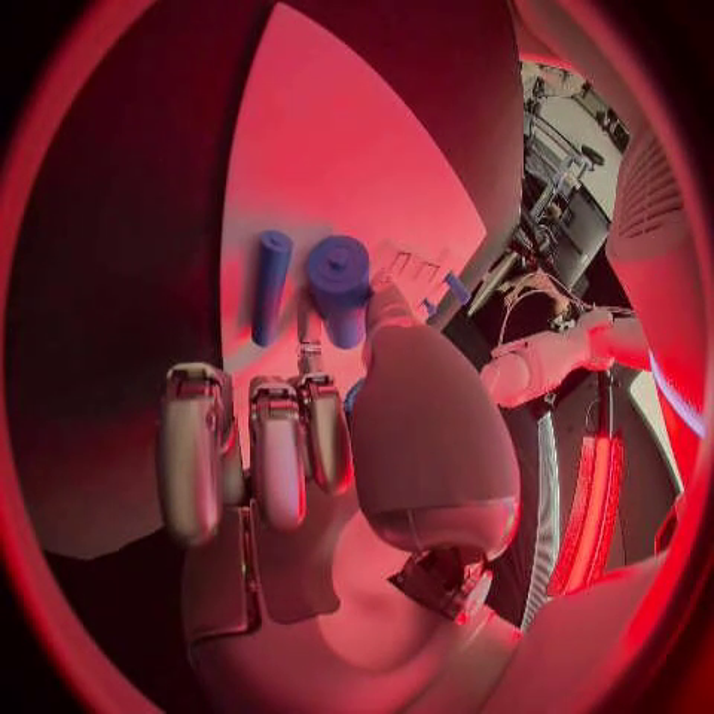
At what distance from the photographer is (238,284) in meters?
0.086

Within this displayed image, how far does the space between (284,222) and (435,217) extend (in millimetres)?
138

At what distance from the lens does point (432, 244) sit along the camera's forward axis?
183 millimetres

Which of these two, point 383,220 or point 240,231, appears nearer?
point 240,231

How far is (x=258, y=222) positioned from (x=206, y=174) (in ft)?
0.091

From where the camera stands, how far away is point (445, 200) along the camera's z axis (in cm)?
14.4

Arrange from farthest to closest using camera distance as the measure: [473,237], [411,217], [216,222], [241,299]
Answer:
[473,237] > [411,217] > [241,299] > [216,222]

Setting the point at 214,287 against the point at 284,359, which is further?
the point at 284,359

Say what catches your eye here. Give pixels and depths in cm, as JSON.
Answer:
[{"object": "thin blue bar", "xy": [272, 284], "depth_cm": 8.0}, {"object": "board", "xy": [344, 165], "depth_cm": 7.8}]

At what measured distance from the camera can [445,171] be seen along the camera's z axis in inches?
4.68

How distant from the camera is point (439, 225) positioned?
6.59 inches

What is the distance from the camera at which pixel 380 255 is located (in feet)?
0.471

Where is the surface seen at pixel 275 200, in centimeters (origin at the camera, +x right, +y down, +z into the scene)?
(-3.2, -5.3, 7.1)

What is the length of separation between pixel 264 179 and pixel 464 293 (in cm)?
26.9

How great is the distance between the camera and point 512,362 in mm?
339

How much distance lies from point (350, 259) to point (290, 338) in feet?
0.218

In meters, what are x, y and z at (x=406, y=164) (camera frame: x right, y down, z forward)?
(0.033, -0.093, 0.097)

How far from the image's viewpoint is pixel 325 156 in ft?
0.230
